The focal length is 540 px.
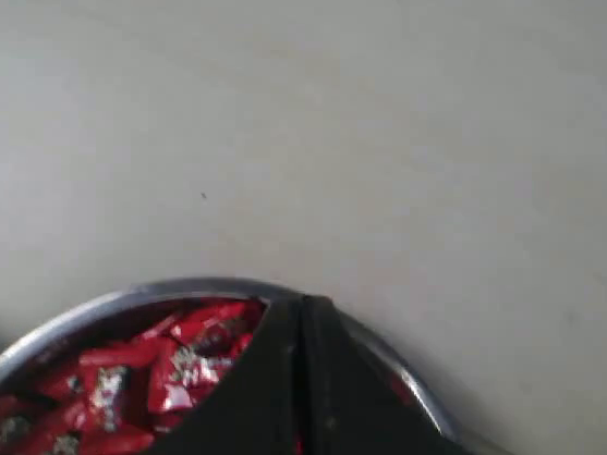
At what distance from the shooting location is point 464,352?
268mm

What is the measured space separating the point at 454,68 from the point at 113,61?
0.625 feet

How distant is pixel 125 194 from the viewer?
27.6 centimetres

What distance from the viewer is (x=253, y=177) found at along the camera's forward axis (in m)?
0.281

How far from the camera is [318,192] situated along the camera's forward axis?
0.281 meters

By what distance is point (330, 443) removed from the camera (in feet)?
0.221

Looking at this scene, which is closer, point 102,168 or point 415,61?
point 102,168

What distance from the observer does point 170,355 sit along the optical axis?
0.234m

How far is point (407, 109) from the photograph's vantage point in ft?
0.964

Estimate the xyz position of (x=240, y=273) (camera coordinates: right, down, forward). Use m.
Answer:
(-0.032, 0.023, 0.271)

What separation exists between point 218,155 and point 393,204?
9.6 centimetres

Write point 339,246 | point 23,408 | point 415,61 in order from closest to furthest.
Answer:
point 23,408 < point 339,246 < point 415,61

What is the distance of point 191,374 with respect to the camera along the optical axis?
0.227 meters

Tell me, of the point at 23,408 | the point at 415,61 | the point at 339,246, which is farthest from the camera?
the point at 415,61

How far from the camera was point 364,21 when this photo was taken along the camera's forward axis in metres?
0.305

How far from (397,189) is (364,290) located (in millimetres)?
56

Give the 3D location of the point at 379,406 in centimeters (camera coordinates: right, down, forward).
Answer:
(1.1, 2.5, 7.7)

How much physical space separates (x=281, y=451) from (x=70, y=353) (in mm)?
198

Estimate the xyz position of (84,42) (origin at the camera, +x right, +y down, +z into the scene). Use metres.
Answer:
(-0.121, -0.102, 0.293)

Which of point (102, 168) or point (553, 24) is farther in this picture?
point (553, 24)

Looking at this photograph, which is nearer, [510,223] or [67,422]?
[67,422]

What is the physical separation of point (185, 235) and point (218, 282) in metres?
0.051

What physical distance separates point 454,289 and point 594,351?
0.240 feet
